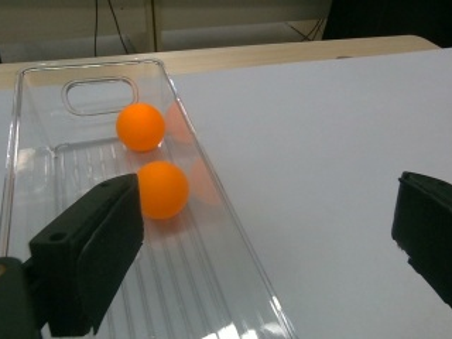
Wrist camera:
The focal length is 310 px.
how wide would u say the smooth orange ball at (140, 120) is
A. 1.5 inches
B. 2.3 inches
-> A
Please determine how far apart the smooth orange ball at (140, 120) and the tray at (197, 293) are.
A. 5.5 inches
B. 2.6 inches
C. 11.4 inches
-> A
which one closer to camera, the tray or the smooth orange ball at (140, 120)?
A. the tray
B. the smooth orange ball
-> A
